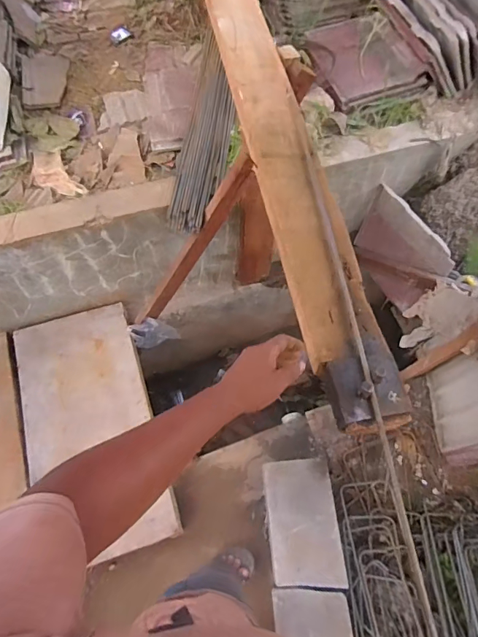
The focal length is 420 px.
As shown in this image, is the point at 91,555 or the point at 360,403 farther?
the point at 360,403

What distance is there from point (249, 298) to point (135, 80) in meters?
0.94

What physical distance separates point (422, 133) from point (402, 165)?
116 millimetres

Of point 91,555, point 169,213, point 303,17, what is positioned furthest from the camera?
point 303,17

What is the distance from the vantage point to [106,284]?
60.36 inches

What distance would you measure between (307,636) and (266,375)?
0.93 metres

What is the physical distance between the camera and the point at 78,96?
154.3 cm

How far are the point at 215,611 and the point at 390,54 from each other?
1676 mm

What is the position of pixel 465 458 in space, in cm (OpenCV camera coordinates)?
(67.9, 41.8, 129.9)

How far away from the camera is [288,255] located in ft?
2.36

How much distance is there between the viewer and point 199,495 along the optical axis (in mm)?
1330

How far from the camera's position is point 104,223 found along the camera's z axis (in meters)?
1.28

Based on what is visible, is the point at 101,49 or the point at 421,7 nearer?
the point at 421,7

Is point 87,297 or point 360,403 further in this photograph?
point 87,297

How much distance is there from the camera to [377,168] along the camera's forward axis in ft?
4.73

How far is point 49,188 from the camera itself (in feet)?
4.38

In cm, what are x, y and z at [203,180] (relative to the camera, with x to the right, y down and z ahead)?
(-11.0, -43.1, 131.2)

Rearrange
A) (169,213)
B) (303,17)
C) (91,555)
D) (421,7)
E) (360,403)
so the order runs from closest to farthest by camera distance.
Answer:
(91,555) < (360,403) < (169,213) < (421,7) < (303,17)

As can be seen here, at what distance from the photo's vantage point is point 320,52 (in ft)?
4.90

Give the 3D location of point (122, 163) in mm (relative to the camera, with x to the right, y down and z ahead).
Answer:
(-389, -521, 1401)

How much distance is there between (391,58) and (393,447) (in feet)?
4.34

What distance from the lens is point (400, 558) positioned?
4.025 feet

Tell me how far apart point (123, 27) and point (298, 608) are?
2.14m
